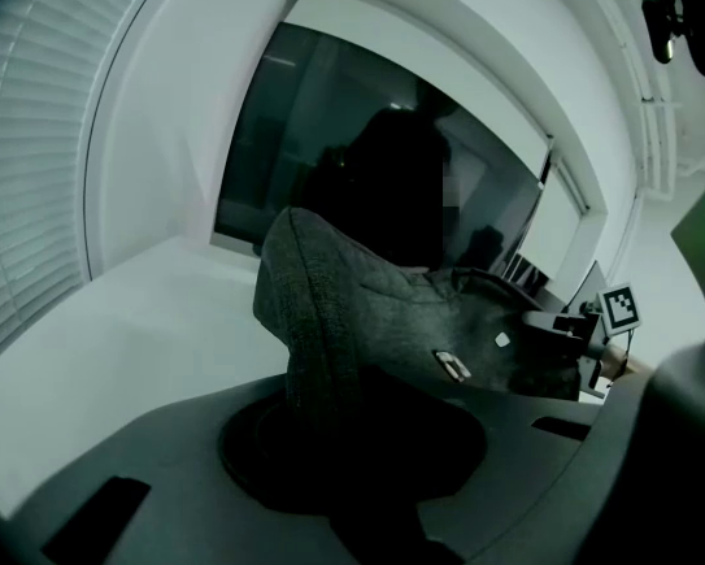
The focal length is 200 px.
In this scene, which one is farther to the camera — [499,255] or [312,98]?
[499,255]

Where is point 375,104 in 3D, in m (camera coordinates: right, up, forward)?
(0.038, 0.263, 0.226)

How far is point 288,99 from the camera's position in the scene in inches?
8.08

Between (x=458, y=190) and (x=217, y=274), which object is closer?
(x=458, y=190)

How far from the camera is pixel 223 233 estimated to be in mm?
300

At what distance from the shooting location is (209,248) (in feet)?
1.44

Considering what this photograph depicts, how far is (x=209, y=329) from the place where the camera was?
9.95 inches

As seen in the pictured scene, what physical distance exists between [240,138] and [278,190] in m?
0.10

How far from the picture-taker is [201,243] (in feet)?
1.45

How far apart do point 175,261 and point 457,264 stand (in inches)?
24.45

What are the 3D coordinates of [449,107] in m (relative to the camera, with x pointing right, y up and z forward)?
(0.165, 0.284, 0.235)

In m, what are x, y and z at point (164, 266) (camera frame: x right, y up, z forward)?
(-0.387, 0.027, 0.305)

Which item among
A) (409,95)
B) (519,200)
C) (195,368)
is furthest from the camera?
(519,200)

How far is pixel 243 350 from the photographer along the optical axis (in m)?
0.25

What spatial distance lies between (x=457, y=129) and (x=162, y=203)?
0.64m

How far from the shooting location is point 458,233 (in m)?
0.36

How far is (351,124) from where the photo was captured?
0.24 meters

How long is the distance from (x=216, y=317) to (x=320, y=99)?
1.224 ft

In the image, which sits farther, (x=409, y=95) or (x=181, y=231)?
(x=181, y=231)

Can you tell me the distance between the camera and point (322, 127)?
9.33 inches

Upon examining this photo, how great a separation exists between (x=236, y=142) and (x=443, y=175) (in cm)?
34.2

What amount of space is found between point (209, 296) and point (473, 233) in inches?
20.90

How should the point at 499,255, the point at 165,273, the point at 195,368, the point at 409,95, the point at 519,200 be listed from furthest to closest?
the point at 499,255 → the point at 519,200 → the point at 165,273 → the point at 409,95 → the point at 195,368
